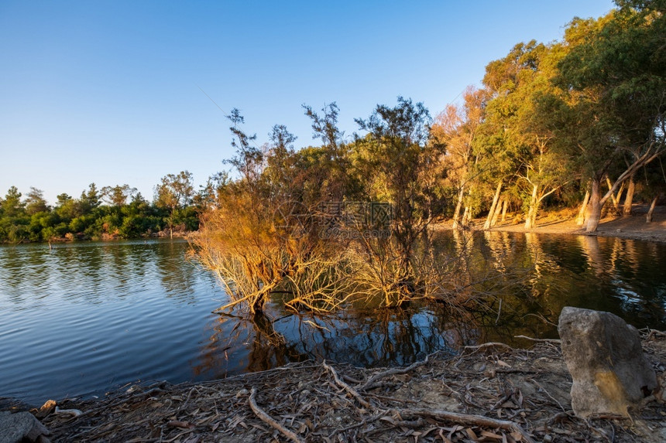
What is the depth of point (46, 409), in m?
4.602
